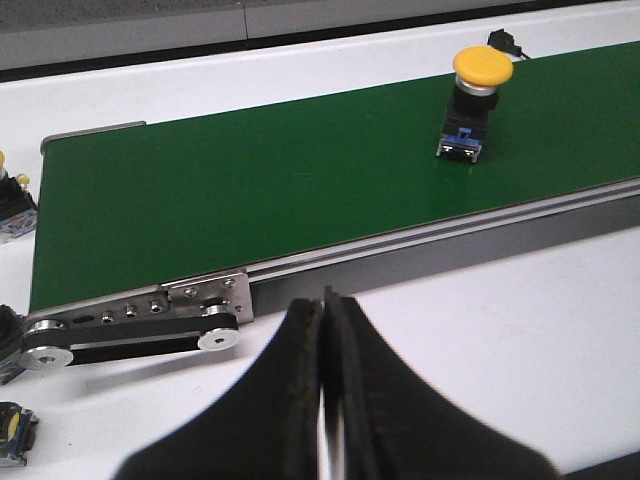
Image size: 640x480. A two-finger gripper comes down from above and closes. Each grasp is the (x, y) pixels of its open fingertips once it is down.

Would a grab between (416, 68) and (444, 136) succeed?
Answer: No

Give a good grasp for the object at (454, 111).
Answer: [[428, 91], [515, 110]]

